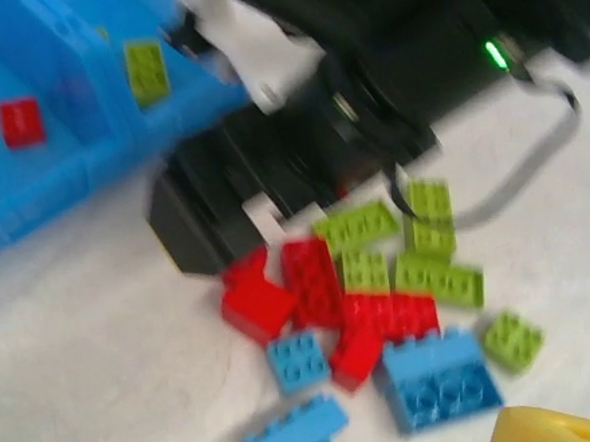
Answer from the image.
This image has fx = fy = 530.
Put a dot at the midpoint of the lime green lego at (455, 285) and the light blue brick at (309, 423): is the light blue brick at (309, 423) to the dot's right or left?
Left

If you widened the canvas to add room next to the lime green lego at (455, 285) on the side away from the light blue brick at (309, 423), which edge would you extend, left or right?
Right

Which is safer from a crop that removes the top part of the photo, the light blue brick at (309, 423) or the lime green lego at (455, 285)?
The light blue brick

